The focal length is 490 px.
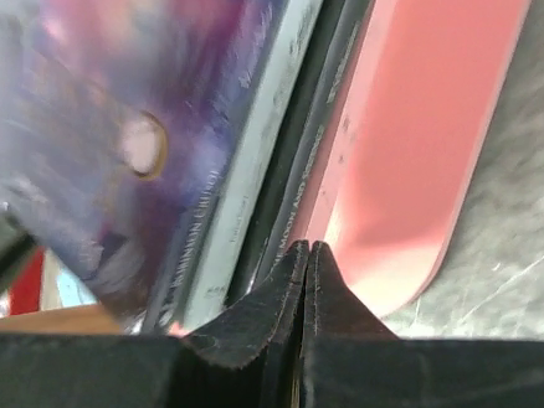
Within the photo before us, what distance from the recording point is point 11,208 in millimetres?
261

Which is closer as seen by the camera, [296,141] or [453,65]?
[296,141]

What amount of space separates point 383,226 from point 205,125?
0.761 ft

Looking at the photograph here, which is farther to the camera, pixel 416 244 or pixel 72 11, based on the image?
pixel 416 244

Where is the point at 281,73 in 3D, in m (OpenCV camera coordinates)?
(0.004, -0.048, 0.181)

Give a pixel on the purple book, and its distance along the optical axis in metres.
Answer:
(133,84), 0.195 metres

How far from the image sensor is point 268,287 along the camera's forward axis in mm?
107

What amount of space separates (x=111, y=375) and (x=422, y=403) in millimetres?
21

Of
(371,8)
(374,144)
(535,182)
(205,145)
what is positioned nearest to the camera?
(205,145)

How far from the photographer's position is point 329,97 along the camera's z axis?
0.640 ft

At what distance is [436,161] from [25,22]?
80.6cm

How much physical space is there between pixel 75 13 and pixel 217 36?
0.321 feet

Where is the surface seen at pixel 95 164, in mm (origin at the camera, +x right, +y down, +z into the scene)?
(-72, -16, 209)

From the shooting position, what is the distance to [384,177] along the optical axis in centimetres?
37.2

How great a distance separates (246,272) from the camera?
210 mm

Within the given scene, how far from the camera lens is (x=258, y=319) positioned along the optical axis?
0.09m

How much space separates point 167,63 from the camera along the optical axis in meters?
0.18

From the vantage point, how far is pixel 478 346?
32mm
